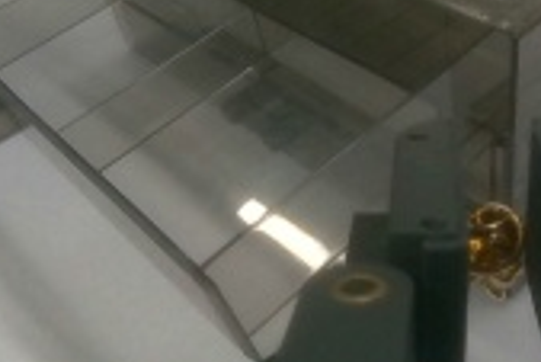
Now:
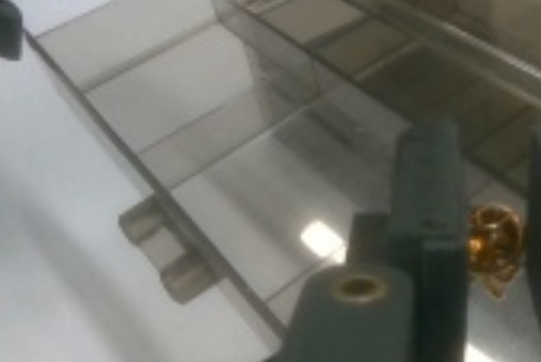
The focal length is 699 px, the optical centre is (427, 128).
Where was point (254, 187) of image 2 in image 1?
[112, 96]
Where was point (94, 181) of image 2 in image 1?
out of view
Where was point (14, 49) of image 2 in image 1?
out of view
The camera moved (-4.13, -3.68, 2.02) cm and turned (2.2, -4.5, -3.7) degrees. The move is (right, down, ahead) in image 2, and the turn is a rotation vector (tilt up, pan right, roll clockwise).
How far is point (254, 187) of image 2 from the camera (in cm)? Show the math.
Same point in image 1: (112, 96)
Lens distortion: small
Corrected for the turn = (112, 96) rotated by (-2.2, 4.5, 3.7) degrees = (178, 106)
Disparity in y = 106 - 187 = -81 px
Pixels from centre = 106 - 128 = -22 px
Depth = (focal length × move down - pixels from centre × move ahead) / disparity = (699 × (-3.68) - (-22) × 2.02) / (-81) = (-2572.32 - (-44.44)) / (-81) = -2527.88 / (-81) = 31.2 cm
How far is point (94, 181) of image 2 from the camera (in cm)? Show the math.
Same point in image 1: out of view, so can't triangulate
Estimated depth ≈ 31.9 cm
